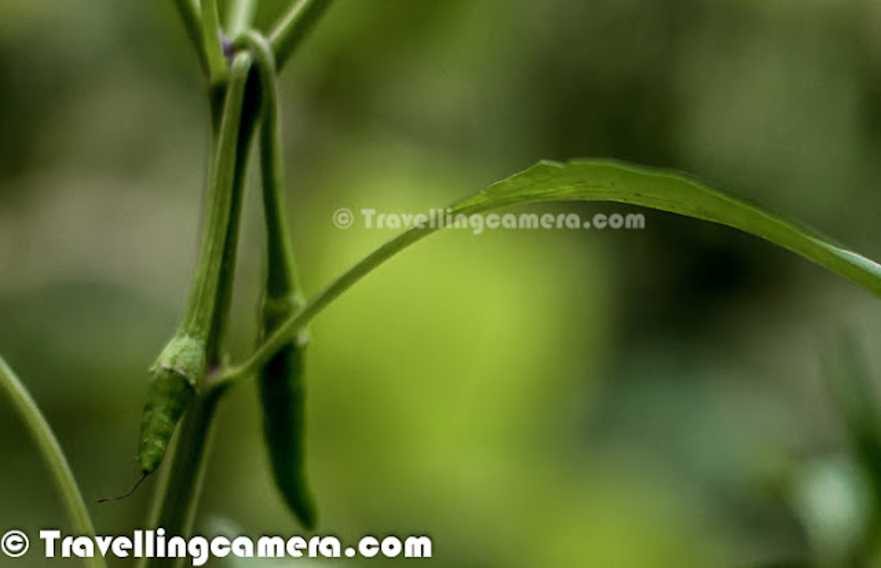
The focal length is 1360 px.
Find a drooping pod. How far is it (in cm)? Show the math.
Position in the image: (277, 308)
Edge pixels: (260, 36), (306, 527)
Size in pixels = √((306 - 260)² + (527 - 36)²) = 493 px
Actual size ≈ 5.5 cm
Depth = focal length · actual size / size in pixels = 1360 · 5.5 / 493 = 15.2 cm
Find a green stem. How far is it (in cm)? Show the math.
Position in the image: (218, 211)
Edge pixels: (198, 337), (242, 54)
Size in pixels = √((242 - 198)² + (337 - 54)²) = 286 px
Actual size ≈ 3.0 cm
Depth = focal length · actual size / size in pixels = 1360 · 3.0 / 286 = 14.3 cm
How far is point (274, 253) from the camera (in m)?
0.151
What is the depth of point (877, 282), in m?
0.128
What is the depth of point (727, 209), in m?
0.132
